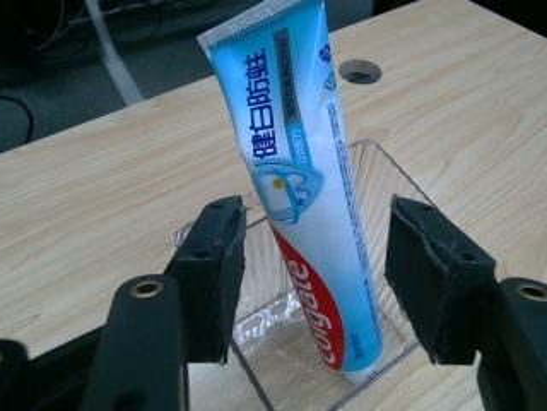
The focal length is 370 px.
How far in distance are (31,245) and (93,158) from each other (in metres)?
0.092

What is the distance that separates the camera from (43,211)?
0.987ft

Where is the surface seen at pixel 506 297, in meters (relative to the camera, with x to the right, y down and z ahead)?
(0.041, 0.016, 0.064)

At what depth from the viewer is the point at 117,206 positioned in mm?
303

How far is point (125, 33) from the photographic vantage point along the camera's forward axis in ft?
5.296

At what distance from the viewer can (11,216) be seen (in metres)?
0.298

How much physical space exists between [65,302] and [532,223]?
14.11 inches

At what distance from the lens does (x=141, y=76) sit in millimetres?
1428

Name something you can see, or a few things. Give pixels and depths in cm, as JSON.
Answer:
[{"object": "tube", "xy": [303, 187], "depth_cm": 15.0}, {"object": "tray", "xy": [380, 172], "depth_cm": 18.6}]

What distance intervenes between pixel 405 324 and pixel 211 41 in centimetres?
20.5

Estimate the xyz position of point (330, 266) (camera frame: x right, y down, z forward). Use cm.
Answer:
(2.6, 2.7, 16.7)

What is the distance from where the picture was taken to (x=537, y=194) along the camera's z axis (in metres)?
0.311

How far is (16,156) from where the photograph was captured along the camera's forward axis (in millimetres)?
336

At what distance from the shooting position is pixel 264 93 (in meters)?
0.145

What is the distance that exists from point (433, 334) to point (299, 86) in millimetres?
95

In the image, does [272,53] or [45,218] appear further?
[45,218]

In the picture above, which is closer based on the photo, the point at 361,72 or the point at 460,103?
the point at 460,103

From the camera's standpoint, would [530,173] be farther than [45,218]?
Yes
